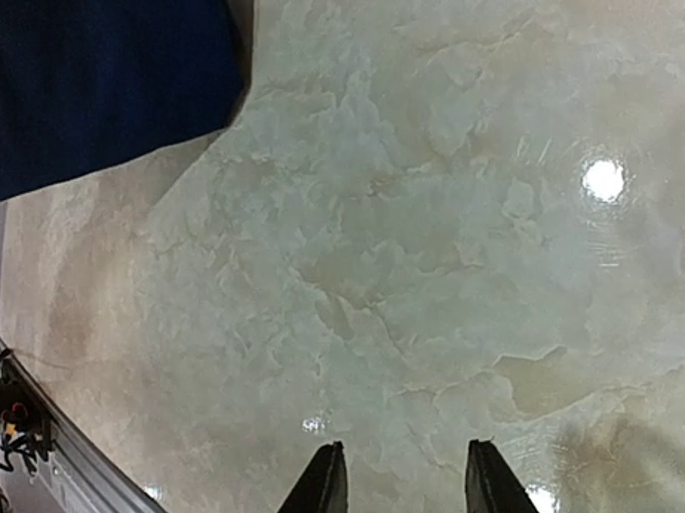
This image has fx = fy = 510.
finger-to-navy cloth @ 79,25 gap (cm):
31
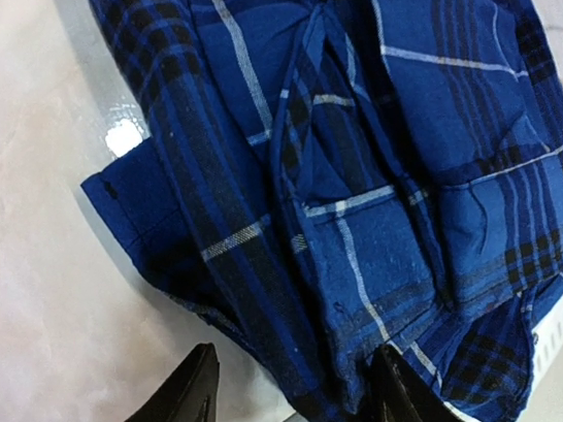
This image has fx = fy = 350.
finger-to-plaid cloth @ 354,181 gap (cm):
6
